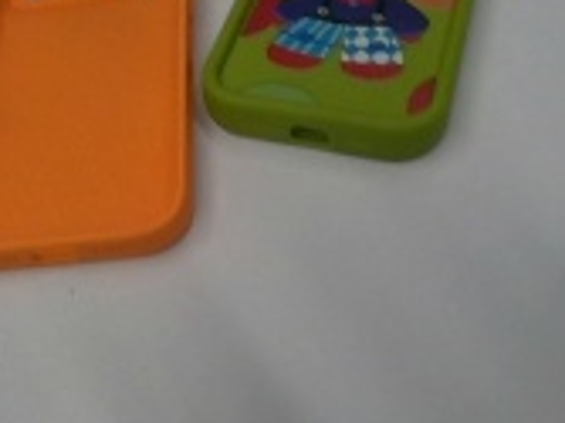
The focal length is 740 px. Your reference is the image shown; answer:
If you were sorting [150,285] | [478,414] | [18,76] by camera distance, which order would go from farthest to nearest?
[18,76]
[150,285]
[478,414]

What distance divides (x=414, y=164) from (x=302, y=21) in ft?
0.20

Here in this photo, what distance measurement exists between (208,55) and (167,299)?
0.265 feet

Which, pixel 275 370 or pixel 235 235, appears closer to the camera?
pixel 275 370

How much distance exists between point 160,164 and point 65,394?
0.07 m

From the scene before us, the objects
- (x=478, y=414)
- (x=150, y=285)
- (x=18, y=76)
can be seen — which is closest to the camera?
(x=478, y=414)

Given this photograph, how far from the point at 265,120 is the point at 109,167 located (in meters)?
0.05

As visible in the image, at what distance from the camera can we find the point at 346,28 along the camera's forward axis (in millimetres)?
236

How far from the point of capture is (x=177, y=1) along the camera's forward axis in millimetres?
263

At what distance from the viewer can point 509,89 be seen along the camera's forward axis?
230 mm

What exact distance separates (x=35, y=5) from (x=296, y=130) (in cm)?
11.8

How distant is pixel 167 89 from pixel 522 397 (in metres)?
0.14

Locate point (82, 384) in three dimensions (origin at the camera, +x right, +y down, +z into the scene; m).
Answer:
(-0.052, 0.045, 0.187)

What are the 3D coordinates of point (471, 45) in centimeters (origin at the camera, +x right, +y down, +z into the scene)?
(6.1, -5.3, 24.2)

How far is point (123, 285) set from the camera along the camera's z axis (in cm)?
20.2

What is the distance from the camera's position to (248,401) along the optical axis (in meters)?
0.18

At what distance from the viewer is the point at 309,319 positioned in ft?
0.63

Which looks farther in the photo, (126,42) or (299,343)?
(126,42)

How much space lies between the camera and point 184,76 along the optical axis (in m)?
0.23

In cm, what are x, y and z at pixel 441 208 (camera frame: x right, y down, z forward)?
(4.4, -0.1, 20.7)

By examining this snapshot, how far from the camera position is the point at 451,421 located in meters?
0.17

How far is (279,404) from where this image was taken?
0.18 m

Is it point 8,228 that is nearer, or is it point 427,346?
point 427,346
